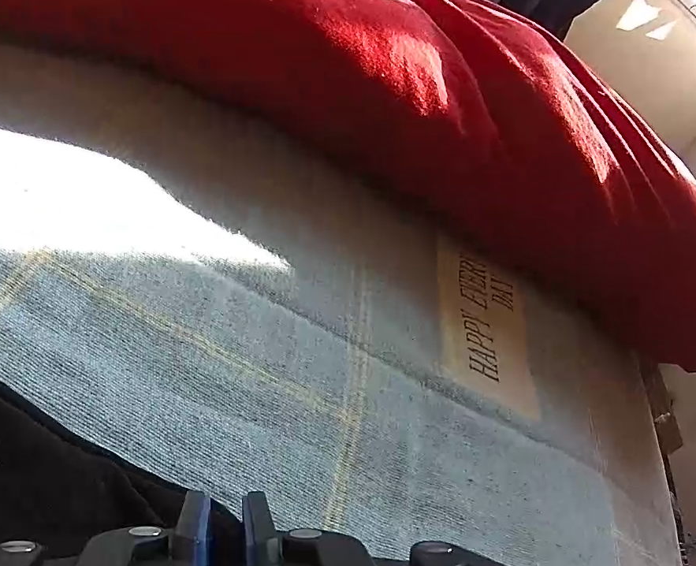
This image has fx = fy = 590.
### Estimate the extra distance from the camera to the label seen at x=489, y=326 compared with pixel x=118, y=452. [cm] A rough figure will do.
Looks like 19 centimetres.

### Less than 30 centimetres between the lens and pixel x=671, y=154? (yes/no)
No

### Pixel x=522, y=292 is how far from the camera? [cm] A rough figure will do.
Maybe 44 centimetres.

### Which is at less depth: pixel x=83, y=438 or pixel x=479, y=154?
The nearer one is pixel x=83, y=438.

